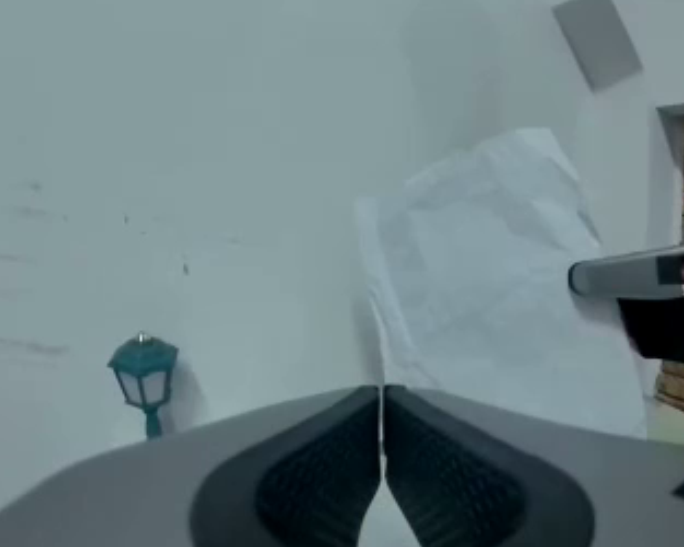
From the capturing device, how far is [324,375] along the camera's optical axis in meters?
0.50

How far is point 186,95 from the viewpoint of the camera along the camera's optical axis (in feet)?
1.21

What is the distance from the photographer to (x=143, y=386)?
339 millimetres

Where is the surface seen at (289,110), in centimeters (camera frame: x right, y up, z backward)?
(-7.5, 22.1, -41.6)

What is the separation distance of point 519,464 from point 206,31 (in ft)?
1.69

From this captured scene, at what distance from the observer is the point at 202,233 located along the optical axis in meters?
0.41

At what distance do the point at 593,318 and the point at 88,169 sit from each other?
0.55m

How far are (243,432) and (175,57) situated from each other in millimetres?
457

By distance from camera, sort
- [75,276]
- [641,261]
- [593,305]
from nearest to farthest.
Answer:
[641,261]
[593,305]
[75,276]

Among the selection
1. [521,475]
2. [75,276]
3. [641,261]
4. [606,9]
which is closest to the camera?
[521,475]

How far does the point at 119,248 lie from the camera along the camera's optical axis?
0.38 meters

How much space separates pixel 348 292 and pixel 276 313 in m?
0.11

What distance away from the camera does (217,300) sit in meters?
0.43

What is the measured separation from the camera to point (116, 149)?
35.5cm

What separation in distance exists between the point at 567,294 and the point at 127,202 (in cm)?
47.7

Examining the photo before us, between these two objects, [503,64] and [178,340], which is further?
[503,64]

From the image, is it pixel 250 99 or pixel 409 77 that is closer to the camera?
pixel 250 99

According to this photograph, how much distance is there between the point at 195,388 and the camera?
17.39 inches

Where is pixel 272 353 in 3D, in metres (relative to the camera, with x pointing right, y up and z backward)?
(-0.100, -0.115, -0.471)

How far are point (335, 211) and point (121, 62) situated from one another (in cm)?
35.3

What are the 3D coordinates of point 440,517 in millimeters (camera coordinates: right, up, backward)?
(27, -72, -84)

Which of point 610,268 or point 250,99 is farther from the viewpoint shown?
point 250,99

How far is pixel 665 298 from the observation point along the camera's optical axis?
6.45 inches
